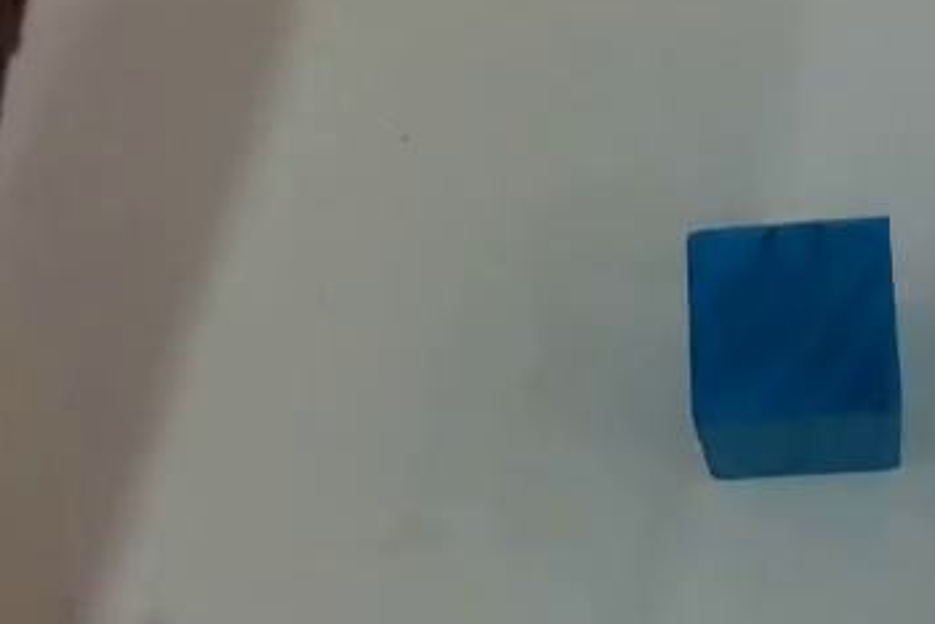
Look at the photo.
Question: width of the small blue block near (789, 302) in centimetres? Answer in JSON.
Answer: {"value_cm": 4.8}

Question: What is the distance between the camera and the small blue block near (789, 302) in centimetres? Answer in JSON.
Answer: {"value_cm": 38.6}

